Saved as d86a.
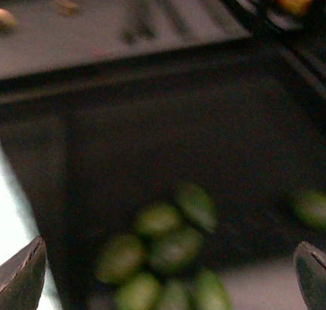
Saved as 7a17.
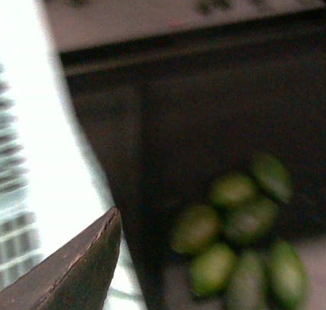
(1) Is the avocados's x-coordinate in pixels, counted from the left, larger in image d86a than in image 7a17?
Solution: no
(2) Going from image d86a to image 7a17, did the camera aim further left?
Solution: yes
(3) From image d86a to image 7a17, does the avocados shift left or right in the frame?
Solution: right
